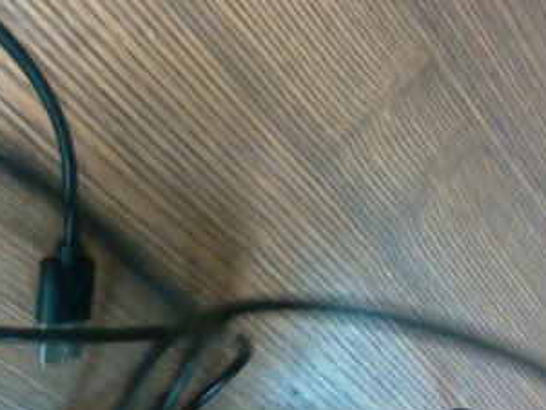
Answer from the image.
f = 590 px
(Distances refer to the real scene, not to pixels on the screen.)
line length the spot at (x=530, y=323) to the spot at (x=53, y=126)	20 centimeters
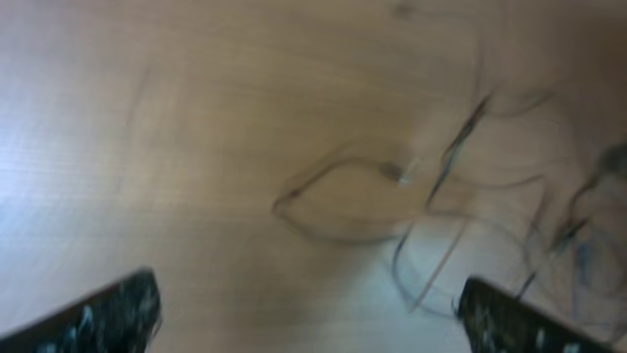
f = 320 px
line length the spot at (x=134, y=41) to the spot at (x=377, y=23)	21 centimeters
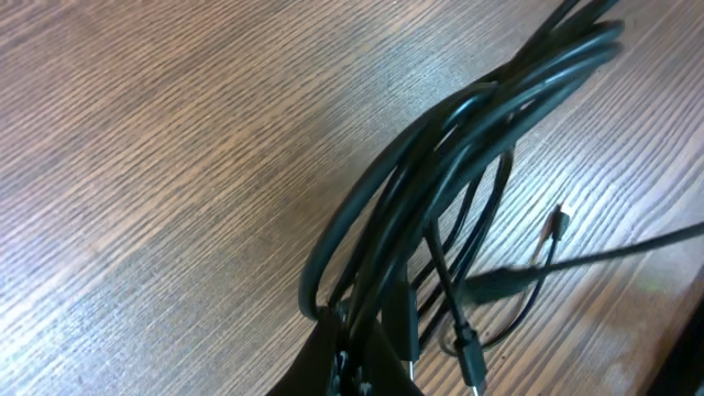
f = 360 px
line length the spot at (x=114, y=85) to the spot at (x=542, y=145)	27 centimeters
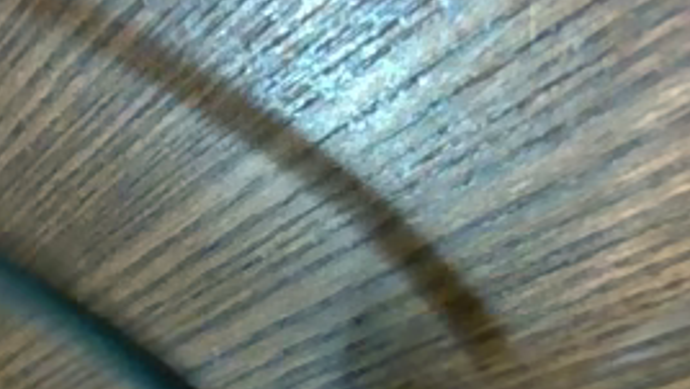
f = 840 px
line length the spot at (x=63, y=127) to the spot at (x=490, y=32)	5 centimeters
